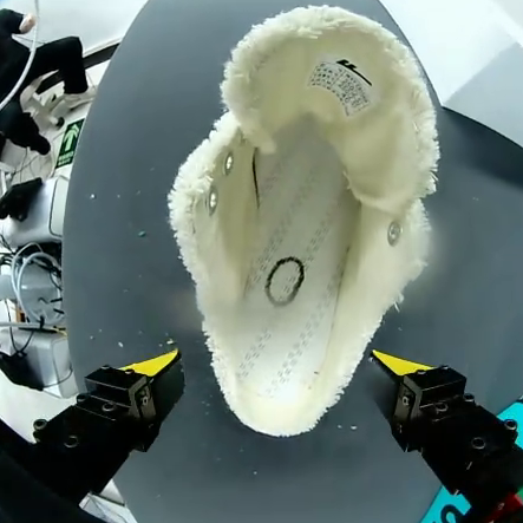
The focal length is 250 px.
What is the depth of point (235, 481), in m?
0.16
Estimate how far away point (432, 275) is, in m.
0.18
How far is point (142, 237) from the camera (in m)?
0.16
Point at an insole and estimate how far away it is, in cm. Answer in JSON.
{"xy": [306, 201], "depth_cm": 16.5}
